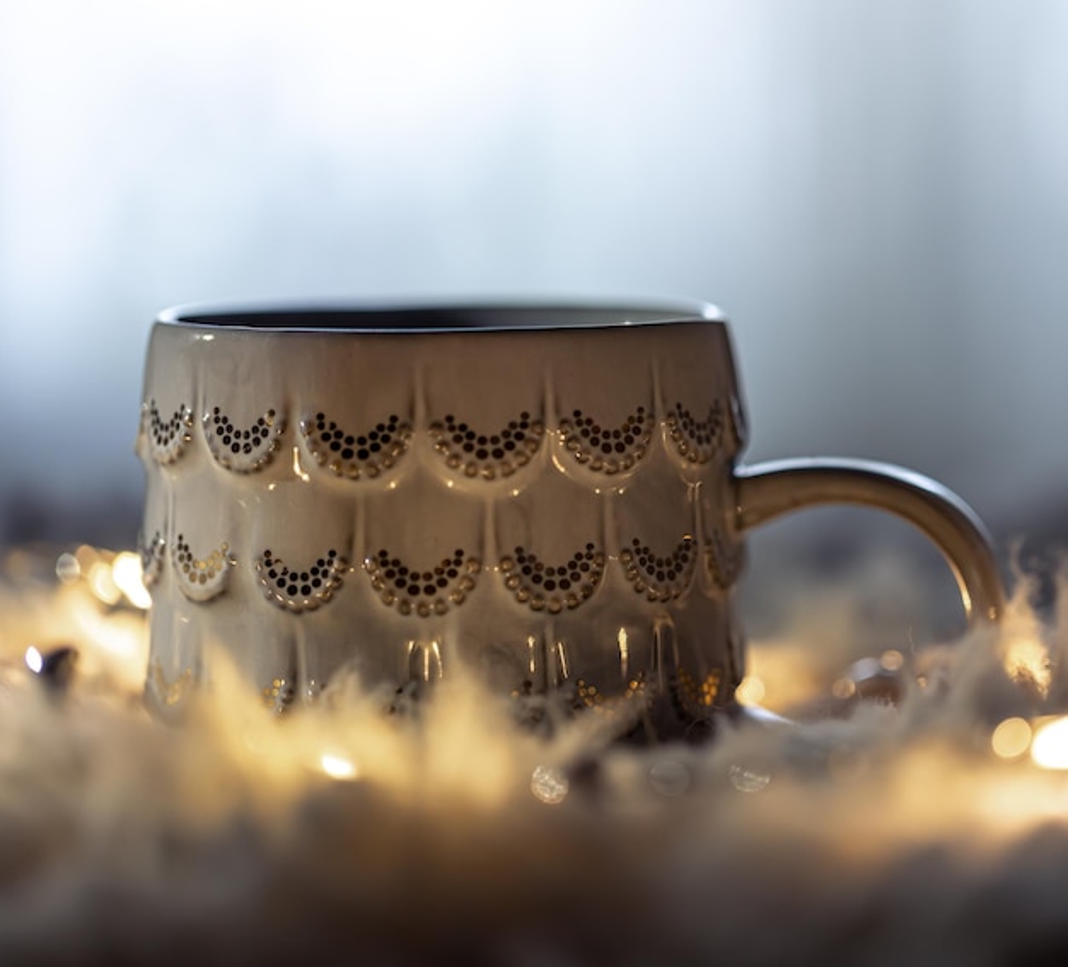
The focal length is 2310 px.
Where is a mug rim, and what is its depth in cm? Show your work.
Location: (437, 314)
Opposite edges: (156, 319), (719, 314)
Span in the image = √((719 - 156)² + (319 - 314)²) = 563 px
Actual span ≈ 9.5 cm
Depth = focal length × actual span / span in the image = 2310 × 9.5 / 563 = 39.0 cm
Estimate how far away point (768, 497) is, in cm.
35.0
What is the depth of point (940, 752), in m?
0.299
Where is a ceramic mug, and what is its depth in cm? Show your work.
Location: (471, 500)
Opposite edges: (150, 486), (983, 534)
Span in the image = √((983 - 150)² + (534 - 486)²) = 834 px
Actual span ≈ 11.8 cm
Depth = focal length × actual span / span in the image = 2310 × 11.8 / 834 = 32.7 cm
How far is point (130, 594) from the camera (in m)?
0.423
